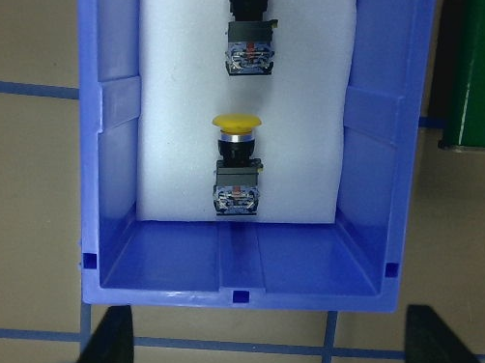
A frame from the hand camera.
* **the yellow button located at (238, 166) ahead of fingertips along the tool axis:** 7.6 inches
* **gripper aim correction toward the yellow button located at (238, 166):** 0.6 inches left; 1.0 inches up
* **forward distance from the fingertips along the gripper's axis to the red button located at (247, 21):** 7.2 inches
* **left/right shift for the red button located at (247, 21):** 0.3 inches left
